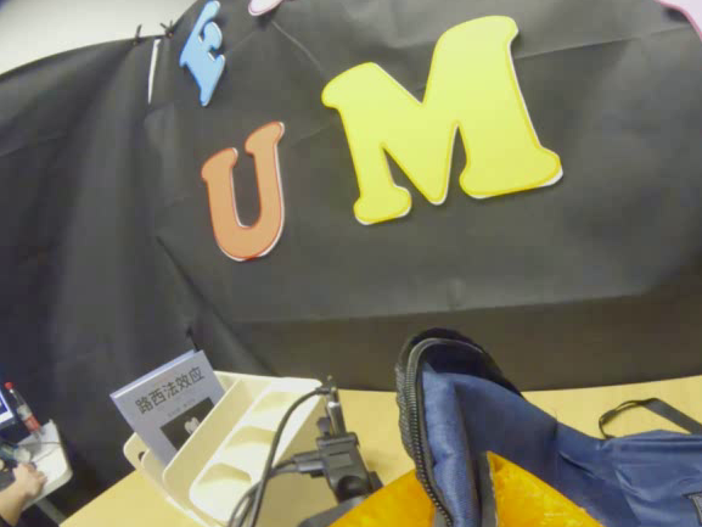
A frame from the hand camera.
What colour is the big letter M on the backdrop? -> The letter M is yellow.
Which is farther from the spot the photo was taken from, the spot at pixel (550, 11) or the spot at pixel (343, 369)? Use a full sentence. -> In terms of distance to the camera, between the spot at pixel (550, 11) and the spot at pixel (343, 369) the larger belongs to the spot at pixel (343, 369).
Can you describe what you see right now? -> I see a table with a blue and orange fabric bag and a cream plastic holder on it, in front of a black backdrop decorated with large colourful letters.
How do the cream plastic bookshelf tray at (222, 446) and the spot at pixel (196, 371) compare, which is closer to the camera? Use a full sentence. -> Between the cream plastic bookshelf tray at (222, 446) and the spot at pixel (196, 371), the one more in the foreground is the cream plastic bookshelf tray at (222, 446).
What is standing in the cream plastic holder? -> A book with Chinese writing on its cover.
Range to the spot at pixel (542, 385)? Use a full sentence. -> The distance from the camera to the spot at pixel (542, 385) comes out to 0.528 m.
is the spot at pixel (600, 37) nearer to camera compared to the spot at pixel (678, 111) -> no
